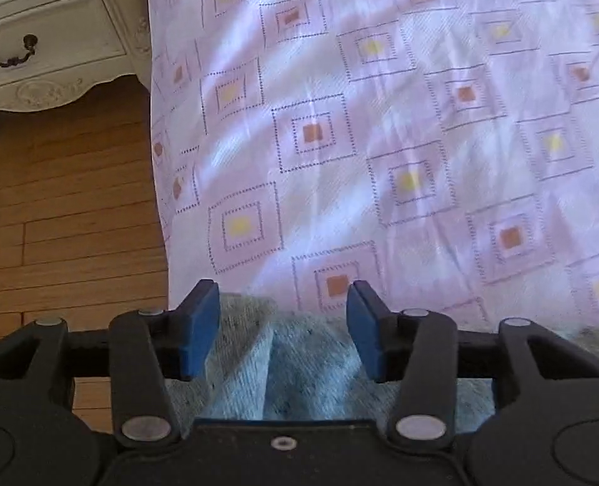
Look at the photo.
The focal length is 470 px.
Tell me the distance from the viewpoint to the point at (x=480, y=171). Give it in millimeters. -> roughly 211 millimeters
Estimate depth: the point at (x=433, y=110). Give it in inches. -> roughly 8.8 inches
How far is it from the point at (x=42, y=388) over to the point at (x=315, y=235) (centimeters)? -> roughly 14.8 centimeters
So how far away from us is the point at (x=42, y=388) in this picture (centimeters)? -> roughly 6.7 centimeters
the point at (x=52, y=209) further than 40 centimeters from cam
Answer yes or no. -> yes
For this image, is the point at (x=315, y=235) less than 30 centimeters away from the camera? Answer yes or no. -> yes
